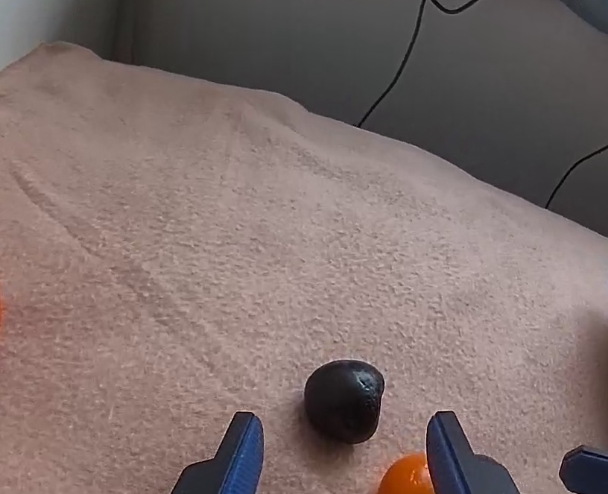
Q1. Could you estimate how much farther the surface at column 491, row 277 is from the camera than the surface at column 27, row 292?
A1. Around 3.6 inches.

Q2. Is the surface at column 52, row 148 nearer to the point the photo was taken from than the surface at column 562, row 286?
A2. Yes.

Q3. Give me the direct distance from the surface at column 27, row 292 to the surface at column 4, row 138.
A3. Around 3.9 inches.

